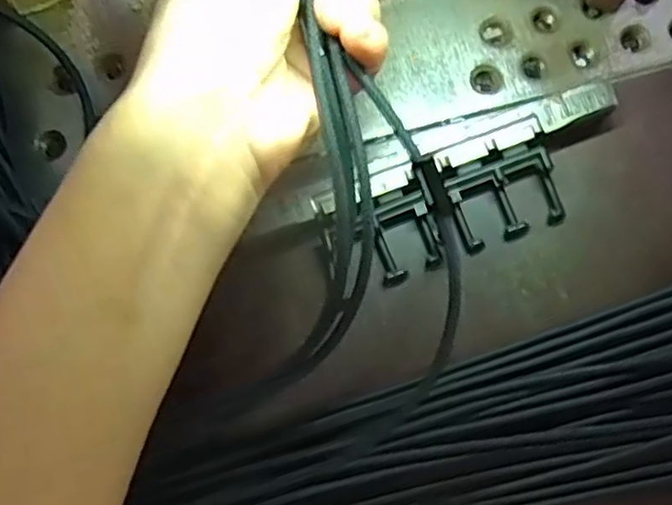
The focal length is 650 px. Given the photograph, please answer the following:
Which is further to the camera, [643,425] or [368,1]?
[643,425]

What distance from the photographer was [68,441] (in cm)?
18.1

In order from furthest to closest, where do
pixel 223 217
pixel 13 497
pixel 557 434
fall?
pixel 557 434
pixel 223 217
pixel 13 497

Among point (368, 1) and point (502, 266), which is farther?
point (502, 266)

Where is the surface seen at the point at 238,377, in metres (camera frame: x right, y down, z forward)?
(-0.044, 0.056, 0.293)

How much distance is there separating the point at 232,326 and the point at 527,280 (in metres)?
0.136

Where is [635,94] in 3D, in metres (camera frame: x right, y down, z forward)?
(0.140, -0.074, 0.306)

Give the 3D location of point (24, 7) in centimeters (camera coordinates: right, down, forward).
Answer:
(-14.9, -11.8, 31.6)

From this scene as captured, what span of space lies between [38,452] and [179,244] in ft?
0.227

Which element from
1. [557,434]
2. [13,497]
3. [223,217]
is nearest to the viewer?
[13,497]

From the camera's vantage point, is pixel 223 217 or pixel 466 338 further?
pixel 466 338

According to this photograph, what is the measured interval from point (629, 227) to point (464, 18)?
0.415 ft

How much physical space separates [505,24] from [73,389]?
9.99 inches

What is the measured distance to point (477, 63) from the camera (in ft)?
1.030

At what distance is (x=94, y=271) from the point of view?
187mm

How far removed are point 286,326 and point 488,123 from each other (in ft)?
0.420

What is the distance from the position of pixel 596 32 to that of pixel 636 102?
40 millimetres

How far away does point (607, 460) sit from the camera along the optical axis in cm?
29.0

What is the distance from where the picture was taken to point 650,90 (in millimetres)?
305

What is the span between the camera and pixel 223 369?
0.956 feet

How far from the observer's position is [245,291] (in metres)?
0.294

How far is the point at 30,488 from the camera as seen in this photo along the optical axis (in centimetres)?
17.6

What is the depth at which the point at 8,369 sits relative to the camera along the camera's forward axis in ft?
0.574
